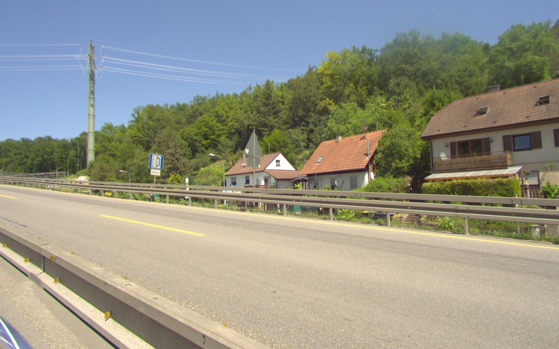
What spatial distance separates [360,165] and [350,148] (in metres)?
4.71

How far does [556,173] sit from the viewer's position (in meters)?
23.4

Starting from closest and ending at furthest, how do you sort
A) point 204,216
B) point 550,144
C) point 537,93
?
point 204,216 → point 550,144 → point 537,93

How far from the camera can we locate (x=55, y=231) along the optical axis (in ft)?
28.1

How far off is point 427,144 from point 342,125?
18590 mm

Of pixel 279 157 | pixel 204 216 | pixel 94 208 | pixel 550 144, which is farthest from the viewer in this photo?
pixel 279 157

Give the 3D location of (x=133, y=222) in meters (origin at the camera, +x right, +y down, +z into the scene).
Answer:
(-4.35, 1.39, 10.11)

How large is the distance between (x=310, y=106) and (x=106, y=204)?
66.3 meters

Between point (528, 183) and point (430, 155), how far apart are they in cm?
1096

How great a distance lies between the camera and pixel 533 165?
24.3 metres

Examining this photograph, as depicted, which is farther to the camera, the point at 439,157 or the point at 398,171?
the point at 398,171

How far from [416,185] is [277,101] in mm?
46011

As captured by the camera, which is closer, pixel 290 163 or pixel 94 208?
pixel 94 208

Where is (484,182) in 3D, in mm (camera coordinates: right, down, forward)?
(13817, 502, 22912)

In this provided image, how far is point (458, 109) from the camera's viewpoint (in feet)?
100

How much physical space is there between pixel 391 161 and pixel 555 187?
43.4 ft

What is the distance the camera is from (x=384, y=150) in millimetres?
33563

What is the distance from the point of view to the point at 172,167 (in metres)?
56.5

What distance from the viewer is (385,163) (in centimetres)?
3555

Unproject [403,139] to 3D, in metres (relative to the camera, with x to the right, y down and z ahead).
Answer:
(12.16, -3.40, 33.16)

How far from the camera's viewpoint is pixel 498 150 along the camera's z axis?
25797 mm

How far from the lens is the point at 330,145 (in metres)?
44.2

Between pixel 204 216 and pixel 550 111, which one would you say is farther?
pixel 550 111
